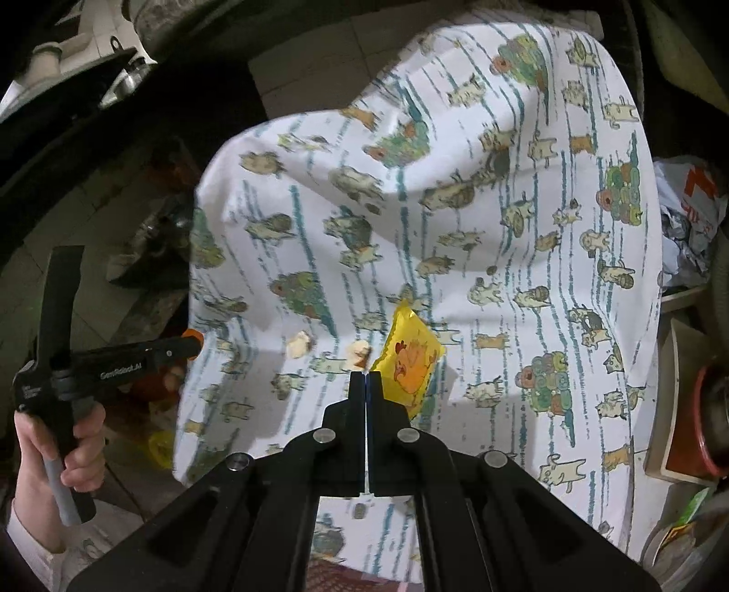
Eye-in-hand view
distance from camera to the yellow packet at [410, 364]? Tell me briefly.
The yellow packet at [410, 364] sits 14.6 centimetres from the camera.
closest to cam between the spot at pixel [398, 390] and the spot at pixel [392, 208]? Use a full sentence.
Weighing the spot at pixel [398, 390] against the spot at pixel [392, 208] for camera distance, the nearer is the spot at pixel [398, 390].
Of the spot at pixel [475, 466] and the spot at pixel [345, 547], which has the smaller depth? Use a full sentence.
In the comparison between the spot at pixel [475, 466] and the spot at pixel [345, 547], the closer to the camera is the spot at pixel [475, 466].
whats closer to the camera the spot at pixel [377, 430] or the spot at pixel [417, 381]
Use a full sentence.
When the spot at pixel [377, 430] and the spot at pixel [417, 381] are compared by distance to the camera, the closer is the spot at pixel [377, 430].
